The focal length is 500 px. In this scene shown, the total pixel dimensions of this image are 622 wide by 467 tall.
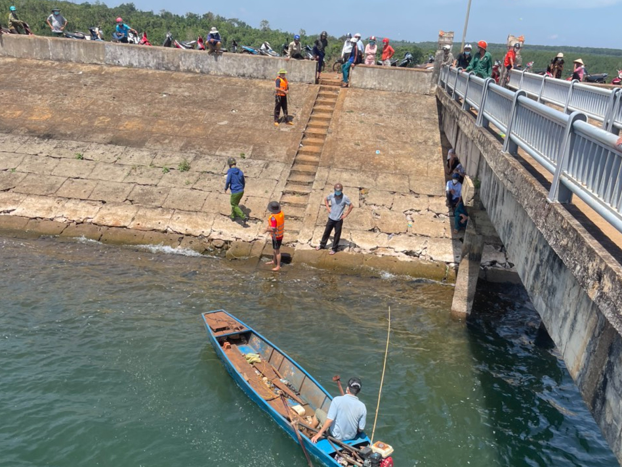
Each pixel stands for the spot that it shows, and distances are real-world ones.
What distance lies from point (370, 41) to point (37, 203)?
53.7 ft

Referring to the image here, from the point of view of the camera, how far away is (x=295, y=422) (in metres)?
7.80

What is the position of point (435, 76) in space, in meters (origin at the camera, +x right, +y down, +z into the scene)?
(5.50, -6.94, 21.98)

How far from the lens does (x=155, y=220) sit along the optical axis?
15.9m

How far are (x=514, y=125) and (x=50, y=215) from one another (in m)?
14.2

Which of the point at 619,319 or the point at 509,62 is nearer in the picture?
the point at 619,319

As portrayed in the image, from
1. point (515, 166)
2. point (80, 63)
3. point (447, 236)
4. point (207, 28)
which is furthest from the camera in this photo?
point (207, 28)

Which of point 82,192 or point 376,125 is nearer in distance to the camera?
point 82,192

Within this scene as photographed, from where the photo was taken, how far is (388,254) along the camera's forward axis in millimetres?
14816

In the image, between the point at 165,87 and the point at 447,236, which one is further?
the point at 165,87

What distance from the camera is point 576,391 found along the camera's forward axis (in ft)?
32.9

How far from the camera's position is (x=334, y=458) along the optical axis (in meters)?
7.23

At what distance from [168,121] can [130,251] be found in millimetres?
7240

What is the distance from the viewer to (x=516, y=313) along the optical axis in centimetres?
1298

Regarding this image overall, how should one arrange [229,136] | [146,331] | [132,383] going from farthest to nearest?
[229,136] > [146,331] > [132,383]

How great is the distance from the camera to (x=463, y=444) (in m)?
8.27

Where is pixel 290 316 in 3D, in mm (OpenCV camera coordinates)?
(-484, 2013, 11984)

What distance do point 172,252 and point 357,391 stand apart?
9.36 meters

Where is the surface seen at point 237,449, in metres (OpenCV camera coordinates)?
(-1.17, 3.43, 7.89)

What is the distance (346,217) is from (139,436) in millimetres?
9599

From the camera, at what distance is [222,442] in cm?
800

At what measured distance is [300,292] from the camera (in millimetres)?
13179

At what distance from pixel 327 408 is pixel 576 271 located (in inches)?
195
